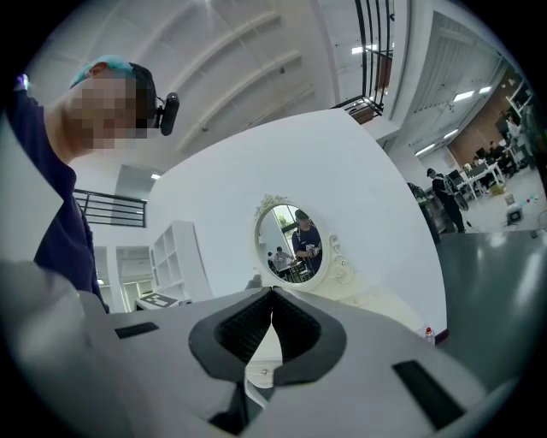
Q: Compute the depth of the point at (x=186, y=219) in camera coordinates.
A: 55.9in.
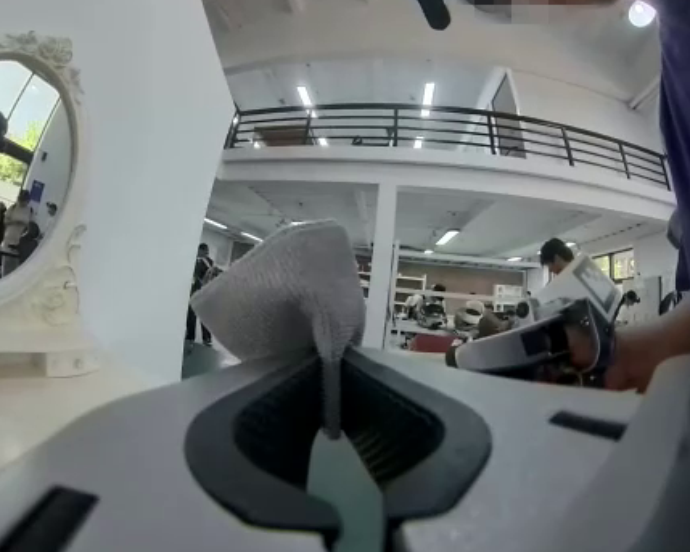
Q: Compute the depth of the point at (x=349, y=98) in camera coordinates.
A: 160.5in.
